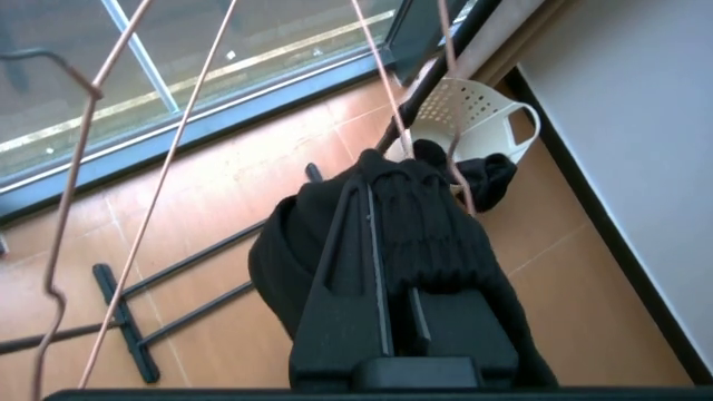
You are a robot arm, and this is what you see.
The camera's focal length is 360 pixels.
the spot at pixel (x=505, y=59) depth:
1.29 m
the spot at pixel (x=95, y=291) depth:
1.09 m
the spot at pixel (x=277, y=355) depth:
1.17 m
